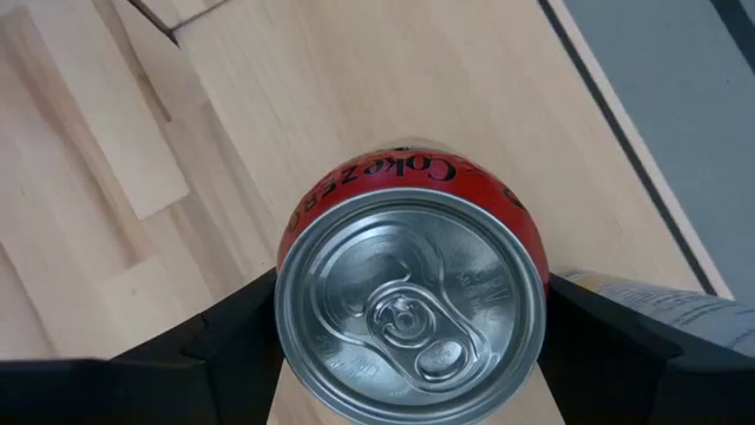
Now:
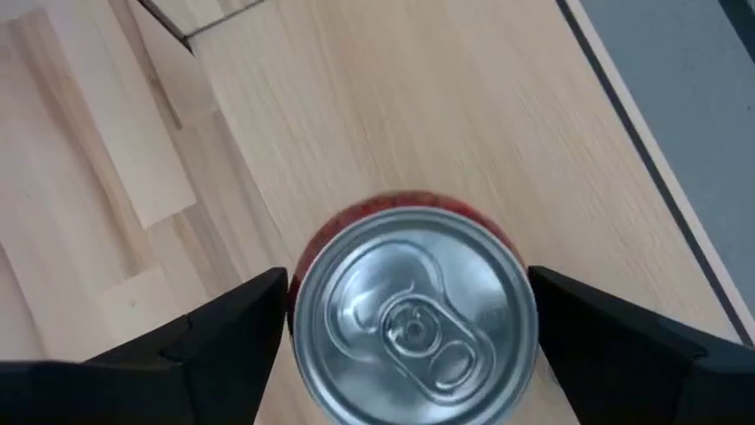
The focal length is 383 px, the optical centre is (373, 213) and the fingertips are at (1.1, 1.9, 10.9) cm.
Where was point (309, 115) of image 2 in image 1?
[295, 102]
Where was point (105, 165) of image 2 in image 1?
[98, 161]
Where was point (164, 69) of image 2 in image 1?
[149, 63]
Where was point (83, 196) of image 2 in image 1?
[78, 191]
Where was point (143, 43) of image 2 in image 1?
[128, 39]
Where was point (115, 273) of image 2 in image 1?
[114, 263]
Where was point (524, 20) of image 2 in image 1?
[504, 17]
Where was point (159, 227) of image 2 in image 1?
[155, 218]
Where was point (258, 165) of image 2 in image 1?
[249, 154]
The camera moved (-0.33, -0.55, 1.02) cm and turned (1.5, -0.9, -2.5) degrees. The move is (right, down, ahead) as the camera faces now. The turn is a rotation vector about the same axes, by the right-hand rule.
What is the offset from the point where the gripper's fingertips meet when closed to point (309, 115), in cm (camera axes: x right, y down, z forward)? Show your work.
Match in image 1: (295, 102)
Lens distortion: small
Corrected for the turn = (295, 102) rotated by (-1.5, 0.9, 2.5) degrees = (306, 110)
Disparity in y = 110 − 115 = -5 px, too small to triangulate
Depth by eye ≈ 21.1 cm
Right of the camera = (x − centre x) × depth / focal length = (309 − 373) × 21.1 / 383 = -3.5 cm
Down from the camera = (y − centre y) × depth / focal length = (115 − 213) × 21.1 / 383 = -5.4 cm
Offset = (right, down, depth) − fingertips = (-3.5, -5.4, 21.1) − (1.1, 1.9, 10.9) = (-4.6, -7.3, 10.2) cm
If I closed now, would that point be between the fingertips? no
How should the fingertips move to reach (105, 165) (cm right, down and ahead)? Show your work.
Match in image 1: (98, 161)
Lens distortion: small
Corrected for the turn = (98, 161) rotated by (-1.5, 0.9, 2.5) degrees = (110, 160)
Disparity in x = 110 − 105 = 5 px, too small to triangulate
Depth by eye ≈ 25.9 cm
Right of the camera ≈ -18.4 cm
Down from the camera ≈ -3.3 cm
Offset = (right, down, depth) − fingertips = (-18.4, -3.3, 25.9) − (1.1, 1.9, 10.9) = (-19.5, -5.2, 15.0) cm
If I closed now, would that point be between the fingertips? no
